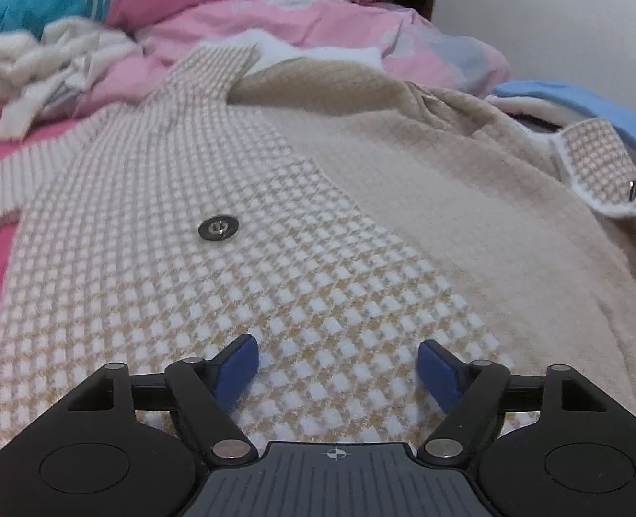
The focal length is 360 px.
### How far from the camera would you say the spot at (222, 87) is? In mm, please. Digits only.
400

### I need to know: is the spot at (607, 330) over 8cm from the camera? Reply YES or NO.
YES

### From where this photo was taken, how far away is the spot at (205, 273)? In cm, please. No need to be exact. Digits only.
19

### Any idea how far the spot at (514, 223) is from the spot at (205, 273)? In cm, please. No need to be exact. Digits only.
24

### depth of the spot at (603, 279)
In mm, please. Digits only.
214

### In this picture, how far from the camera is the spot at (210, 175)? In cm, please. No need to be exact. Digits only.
28

